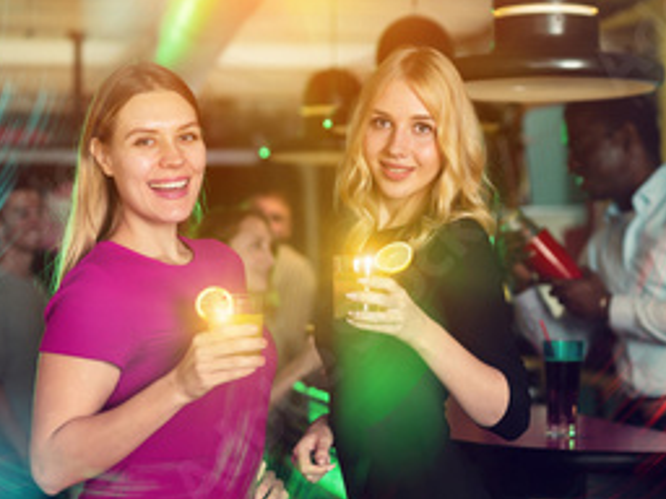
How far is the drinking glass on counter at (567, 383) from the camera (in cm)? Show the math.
Endpoints: (564, 339), (564, 439)
Real span ≈ 22.4 cm
Span in the image = 439 - 339 = 100 px
Focal length ≈ 1270 px
Depth = focal length · real span / span in the image = 1270 · 22.4 / 100 = 284.5 cm
